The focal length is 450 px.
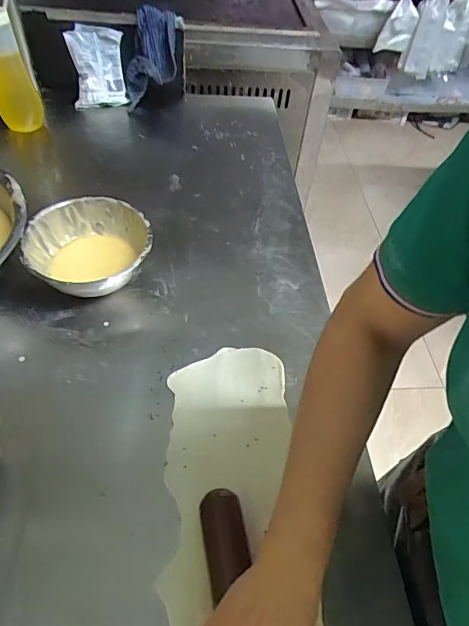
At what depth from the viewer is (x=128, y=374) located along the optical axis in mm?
543

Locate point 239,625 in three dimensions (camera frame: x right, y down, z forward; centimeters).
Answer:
(0.4, 23.8, 34.2)

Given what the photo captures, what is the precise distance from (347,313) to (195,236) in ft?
1.297

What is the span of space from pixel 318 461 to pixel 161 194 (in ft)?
1.824

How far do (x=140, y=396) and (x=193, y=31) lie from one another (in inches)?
31.55

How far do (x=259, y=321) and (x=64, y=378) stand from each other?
258 mm

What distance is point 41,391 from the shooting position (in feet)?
1.710

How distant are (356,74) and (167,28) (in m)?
1.629

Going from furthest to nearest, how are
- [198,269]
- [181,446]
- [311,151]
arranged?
1. [311,151]
2. [198,269]
3. [181,446]

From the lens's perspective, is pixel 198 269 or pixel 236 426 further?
pixel 198 269

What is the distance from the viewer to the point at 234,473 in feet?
1.560

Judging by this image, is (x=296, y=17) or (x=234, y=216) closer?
(x=234, y=216)

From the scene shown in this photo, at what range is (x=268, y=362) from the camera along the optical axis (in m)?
0.572

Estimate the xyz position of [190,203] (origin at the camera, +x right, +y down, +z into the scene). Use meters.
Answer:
(-0.074, -0.185, 0.760)

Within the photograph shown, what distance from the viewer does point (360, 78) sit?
2.225 meters

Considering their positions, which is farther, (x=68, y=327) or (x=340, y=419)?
(x=68, y=327)

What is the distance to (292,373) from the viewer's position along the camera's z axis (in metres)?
0.566

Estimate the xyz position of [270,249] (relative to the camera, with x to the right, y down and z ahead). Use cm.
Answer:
(5.7, -9.9, 70.7)

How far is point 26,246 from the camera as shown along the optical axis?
595 mm

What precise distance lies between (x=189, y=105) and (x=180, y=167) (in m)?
0.189

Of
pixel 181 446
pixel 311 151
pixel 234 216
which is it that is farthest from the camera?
pixel 311 151

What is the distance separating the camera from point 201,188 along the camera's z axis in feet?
2.565

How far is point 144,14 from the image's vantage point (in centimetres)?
87.8
